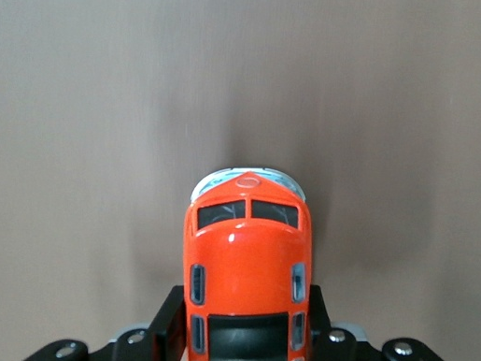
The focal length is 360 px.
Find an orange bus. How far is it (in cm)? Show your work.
Location: (247, 221)
Endpoints: (184, 277), (310, 277)
Apparent size = 310 - 184 = 126 px
Physical size ≈ 4.4 cm
Depth = focal length * physical size / apparent size = 360 * 4.4 / 126 = 12.6 cm
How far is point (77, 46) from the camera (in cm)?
15.1
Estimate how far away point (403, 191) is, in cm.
16.9
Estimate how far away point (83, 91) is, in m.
0.153
